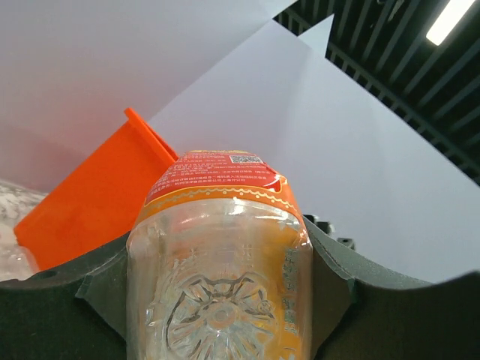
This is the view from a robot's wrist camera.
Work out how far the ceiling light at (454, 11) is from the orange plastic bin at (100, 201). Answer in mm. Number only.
2007

